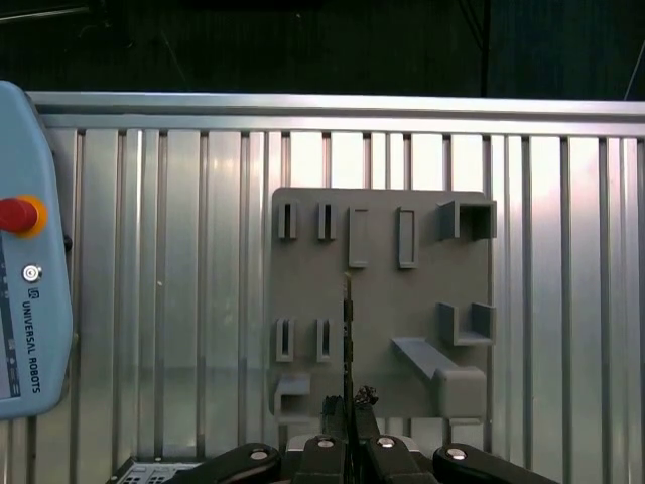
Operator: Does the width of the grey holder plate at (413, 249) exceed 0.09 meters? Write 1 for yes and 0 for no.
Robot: 1
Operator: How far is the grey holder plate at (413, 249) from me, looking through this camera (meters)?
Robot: 0.369 meters
